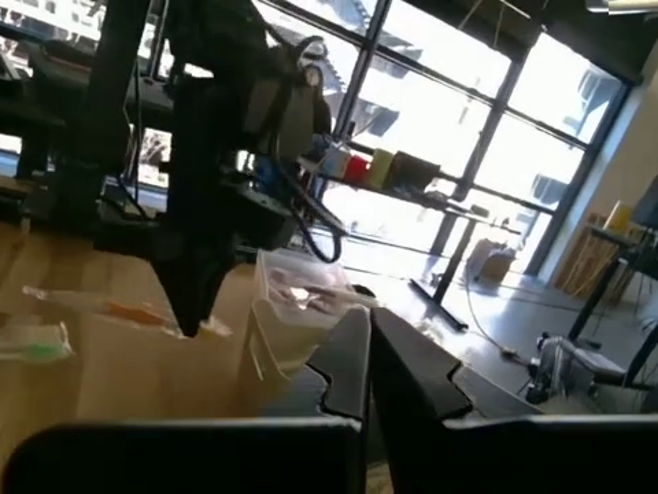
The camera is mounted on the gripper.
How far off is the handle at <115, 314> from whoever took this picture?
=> It's roughly 47.3cm from the lens.
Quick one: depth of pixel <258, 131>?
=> Depth: 30.9cm.
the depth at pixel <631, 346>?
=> Approximately 370.0cm.
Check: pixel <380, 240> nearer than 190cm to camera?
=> No
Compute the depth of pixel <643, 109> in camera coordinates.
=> Roughly 439.2cm.
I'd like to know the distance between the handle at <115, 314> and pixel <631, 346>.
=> Looks like 432.5cm.
